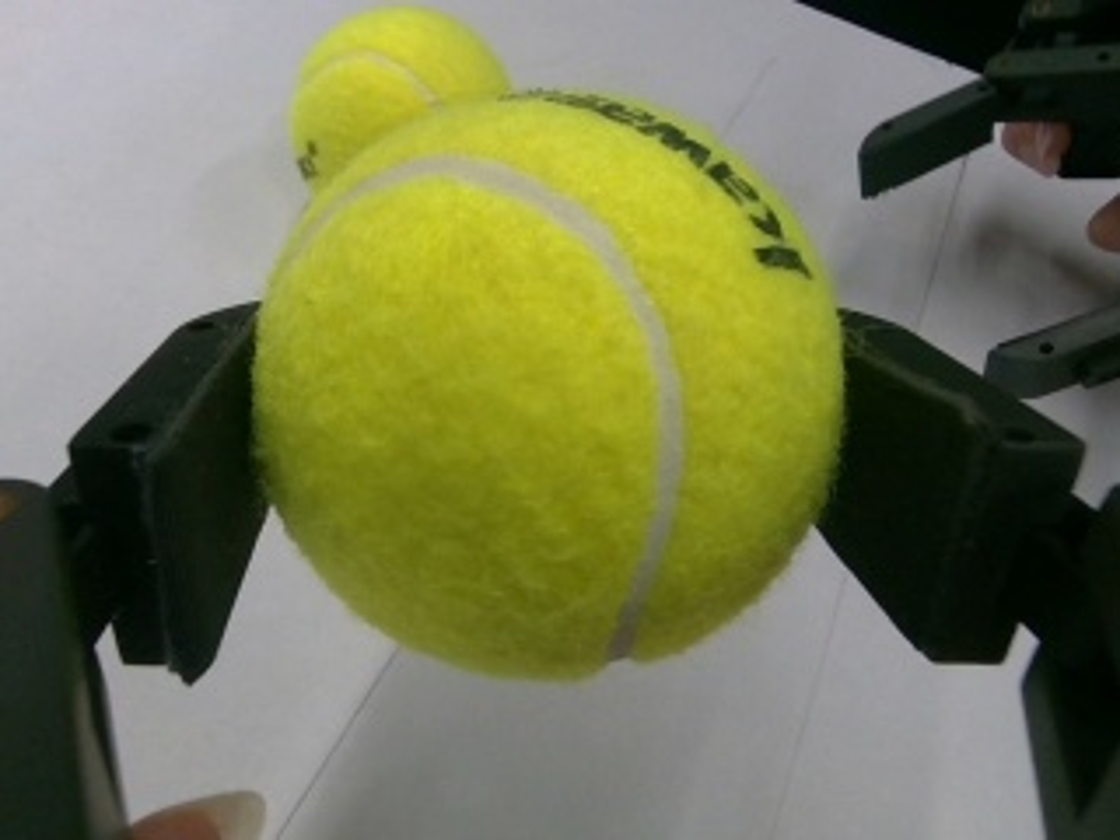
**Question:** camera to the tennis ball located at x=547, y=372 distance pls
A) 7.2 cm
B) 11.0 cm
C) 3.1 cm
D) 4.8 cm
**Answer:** A)

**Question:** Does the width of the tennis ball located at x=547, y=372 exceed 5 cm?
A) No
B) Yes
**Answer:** B)

